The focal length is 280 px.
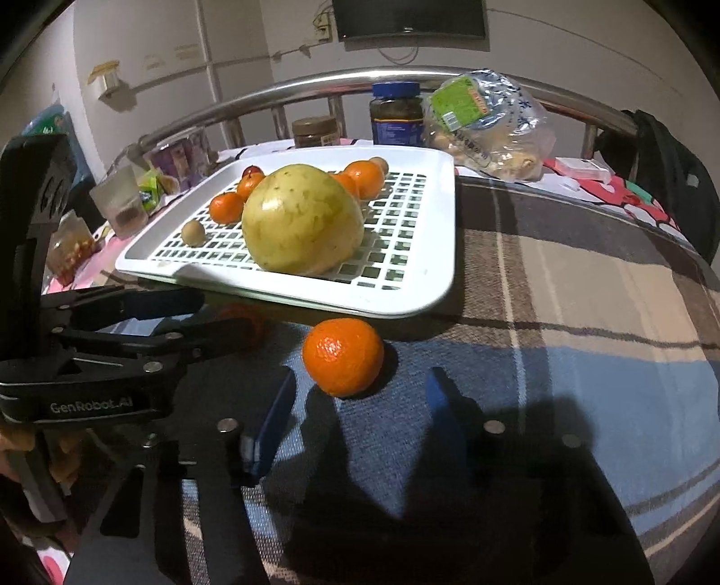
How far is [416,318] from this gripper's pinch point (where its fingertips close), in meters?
0.055

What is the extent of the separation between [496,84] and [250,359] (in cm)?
40.0

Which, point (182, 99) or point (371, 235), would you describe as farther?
point (182, 99)

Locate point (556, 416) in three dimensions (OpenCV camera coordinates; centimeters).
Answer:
(10.3, 6.0, 10.7)

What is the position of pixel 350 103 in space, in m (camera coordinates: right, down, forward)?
(-0.016, -0.433, 0.495)

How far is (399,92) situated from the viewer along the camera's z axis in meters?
0.263

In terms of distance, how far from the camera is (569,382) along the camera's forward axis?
0.384 ft

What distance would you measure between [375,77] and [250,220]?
1.554 ft

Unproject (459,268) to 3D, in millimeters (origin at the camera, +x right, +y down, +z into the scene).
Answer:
(73, -23, 189)

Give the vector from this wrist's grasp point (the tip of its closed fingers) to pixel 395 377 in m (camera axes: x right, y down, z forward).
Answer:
(0.019, 0.003, 0.010)

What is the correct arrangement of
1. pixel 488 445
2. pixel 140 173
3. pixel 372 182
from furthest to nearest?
pixel 140 173
pixel 372 182
pixel 488 445

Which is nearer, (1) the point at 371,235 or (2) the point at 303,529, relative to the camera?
(2) the point at 303,529

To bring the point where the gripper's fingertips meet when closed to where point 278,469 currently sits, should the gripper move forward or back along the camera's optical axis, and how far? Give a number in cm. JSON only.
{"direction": "back", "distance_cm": 1.9}

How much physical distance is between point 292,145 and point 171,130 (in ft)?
1.548

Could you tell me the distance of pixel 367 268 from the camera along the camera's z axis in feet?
0.602

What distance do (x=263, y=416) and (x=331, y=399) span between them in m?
0.063

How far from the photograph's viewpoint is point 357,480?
10.5 cm

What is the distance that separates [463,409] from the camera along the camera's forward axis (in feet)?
0.281

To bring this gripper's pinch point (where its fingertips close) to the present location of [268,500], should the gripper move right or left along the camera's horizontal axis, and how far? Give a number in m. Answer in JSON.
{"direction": "left", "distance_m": 0.042}

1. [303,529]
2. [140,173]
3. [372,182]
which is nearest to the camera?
[303,529]

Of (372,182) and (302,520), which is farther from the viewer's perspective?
(372,182)

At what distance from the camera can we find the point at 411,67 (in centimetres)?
38.2

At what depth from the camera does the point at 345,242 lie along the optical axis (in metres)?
0.161

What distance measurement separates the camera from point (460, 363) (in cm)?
13.9

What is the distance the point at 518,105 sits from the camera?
0.241 metres

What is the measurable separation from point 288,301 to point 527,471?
130 millimetres

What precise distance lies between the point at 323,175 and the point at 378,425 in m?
0.139
